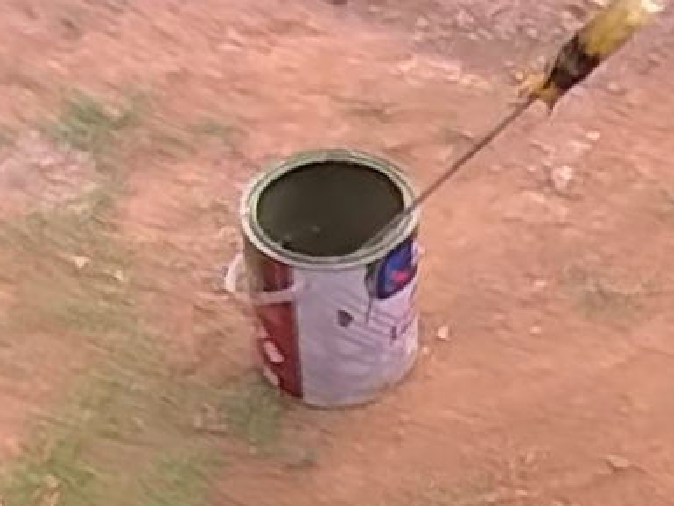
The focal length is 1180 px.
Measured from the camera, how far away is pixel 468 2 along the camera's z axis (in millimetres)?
1628

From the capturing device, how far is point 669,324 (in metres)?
1.205

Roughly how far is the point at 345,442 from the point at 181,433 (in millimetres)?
162

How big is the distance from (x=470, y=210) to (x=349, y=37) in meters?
0.381

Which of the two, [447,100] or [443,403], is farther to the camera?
[447,100]

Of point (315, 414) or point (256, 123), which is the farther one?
point (256, 123)

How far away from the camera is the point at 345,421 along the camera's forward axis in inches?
45.32

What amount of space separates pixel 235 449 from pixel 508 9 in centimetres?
77.4

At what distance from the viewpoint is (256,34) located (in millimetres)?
1618

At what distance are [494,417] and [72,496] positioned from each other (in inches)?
16.17

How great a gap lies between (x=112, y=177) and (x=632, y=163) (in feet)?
2.019

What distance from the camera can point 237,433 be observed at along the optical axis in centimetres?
114.8

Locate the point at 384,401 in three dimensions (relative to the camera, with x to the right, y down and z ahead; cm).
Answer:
(4.7, 14.7, 116.6)

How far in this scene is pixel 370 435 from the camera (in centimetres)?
114.2

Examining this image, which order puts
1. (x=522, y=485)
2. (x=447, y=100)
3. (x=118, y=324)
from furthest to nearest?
(x=447, y=100), (x=118, y=324), (x=522, y=485)

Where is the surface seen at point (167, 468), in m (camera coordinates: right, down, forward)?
(-0.163, 0.206, 1.129)

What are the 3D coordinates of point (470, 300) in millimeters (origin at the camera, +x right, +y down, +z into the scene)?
(140, 50, 1251)

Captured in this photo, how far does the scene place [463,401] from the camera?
1.168 metres

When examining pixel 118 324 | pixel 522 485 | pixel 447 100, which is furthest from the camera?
pixel 447 100

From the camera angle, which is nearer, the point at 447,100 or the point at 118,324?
the point at 118,324

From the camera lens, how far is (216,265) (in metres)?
1.317

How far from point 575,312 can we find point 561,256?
85 mm

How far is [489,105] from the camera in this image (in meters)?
1.465
